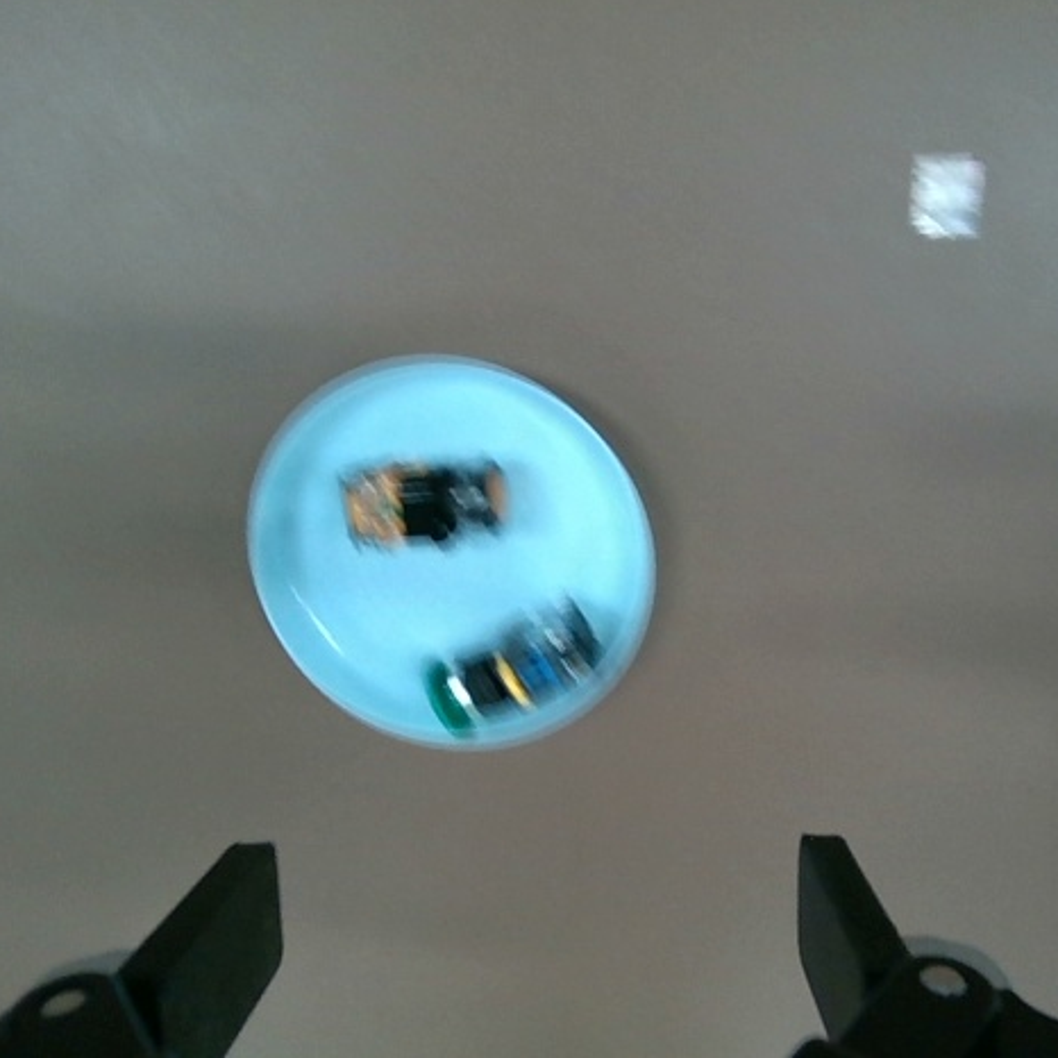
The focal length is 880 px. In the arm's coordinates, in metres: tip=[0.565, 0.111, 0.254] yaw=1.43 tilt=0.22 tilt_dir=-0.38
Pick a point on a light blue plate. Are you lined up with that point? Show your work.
Light blue plate: pixel (362, 616)
Going straight down, the gripper lands at: (605, 495)
Error right in the image ≈ -0.119 m
Error up in the image ≈ -0.061 m
Image right, in the arm's axes = (cos(yaw), sin(yaw)) = (cos(1.43), sin(1.43)) = (0.140, 0.990)
Image up, in the arm's axes = (-sin(yaw), cos(yaw)) = (-0.990, 0.140)
Move = error right · image right + error up · image up = -0.119 · (0.140, 0.990) + (-0.061) · (-0.990, 0.140) = (0.044, -0.126) m
New position = tip + move = (0.565, 0.111) + (0.044, -0.126) = (0.609, -0.015) m
Distance to move = √(0.044² + (-0.126)²) = 0.133 m
Lined up (within 0.02 m)? 0.133 ≥ 0.02, so no
